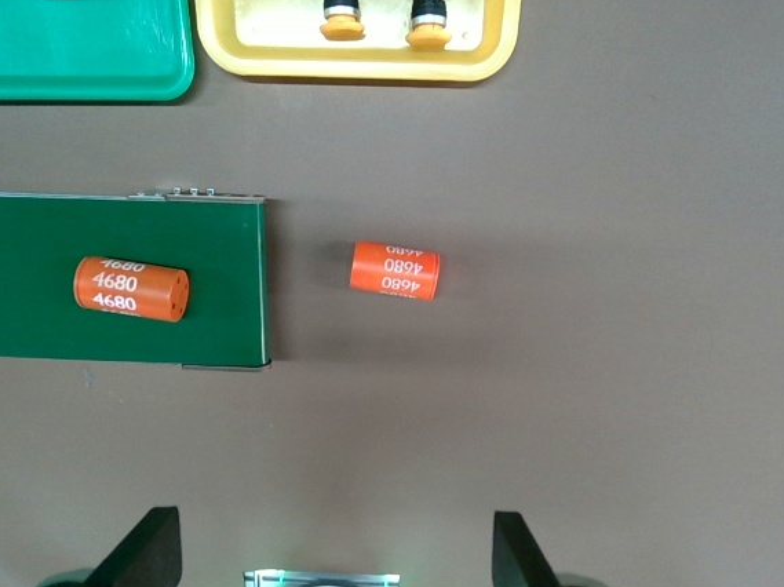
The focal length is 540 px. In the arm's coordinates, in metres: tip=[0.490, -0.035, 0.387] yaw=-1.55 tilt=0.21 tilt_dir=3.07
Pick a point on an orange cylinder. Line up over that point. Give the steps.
Orange cylinder: pixel (108, 285)
Going straight down, the gripper lands at: (368, 274)
Error right in the image ≈ -0.220 m
Error up in the image ≈ 0.005 m (measured in the arm's xy plane; from this camera angle, the point appears below the landing spot)
Image right, in the arm's axes = (cos(yaw), sin(yaw)) = (cos(-1.55), sin(-1.55)) = (0.021, -1.000)
Image up, in the arm's axes = (-sin(yaw), cos(yaw)) = (1.000, 0.021)
Move = error right * image right + error up * image up = -0.220 * (0.021, -1.000) + 0.005 * (1.000, 0.021) = (0.000, 0.220) m
Target = tip + move = (0.490, -0.035) + (0.000, 0.220) = (0.490, 0.185) m
Length of the move = sqrt(0.000^2 + 0.220^2) = 0.220 m
Lined up before moving (within 0.02 m)? 0.220 >= 0.02, so no
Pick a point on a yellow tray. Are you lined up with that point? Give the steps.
Yellow tray: pixel (252, 35)
Going straight down, the gripper lands at: (368, 274)
Error right in the image ≈ -0.099 m
Error up in the image ≈ 0.208 m
Image right, in the arm's axes = (cos(yaw), sin(yaw)) = (cos(-1.55), sin(-1.55)) = (0.021, -1.000)
Image up, in the arm's axes = (-sin(yaw), cos(yaw)) = (1.000, 0.021)
Move = error right * image right + error up * image up = -0.099 * (0.021, -1.000) + 0.208 * (1.000, 0.021) = (0.206, 0.103) m
Target = tip + move = (0.490, -0.035) + (0.206, 0.103) = (0.696, 0.068) m
Length of the move = sqrt(0.206^2 + 0.103^2) = 0.230 m
Lined up (within 0.02 m)? 0.230 >= 0.02, so no
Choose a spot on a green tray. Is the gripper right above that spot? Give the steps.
Green tray: pixel (7, 251)
Going straight down, the gripper lands at: (368, 274)
Error right in the image ≈ -0.314 m
Error up in the image ≈ 0.032 m
Image right, in the arm's axes = (cos(yaw), sin(yaw)) = (cos(-1.55), sin(-1.55)) = (0.021, -1.000)
Image up, in the arm's axes = (-sin(yaw), cos(yaw)) = (1.000, 0.021)
Move = error right * image right + error up * image up = -0.314 * (0.021, -1.000) + 0.032 * (1.000, 0.021) = (0.025, 0.315) m
Target = tip + move = (0.490, -0.035) + (0.025, 0.315) = (0.515, 0.280) m
Length of the move = sqrt(0.025^2 + 0.315^2) = 0.316 m
Lined up (within 0.02 m)? 0.316 >= 0.02, so no
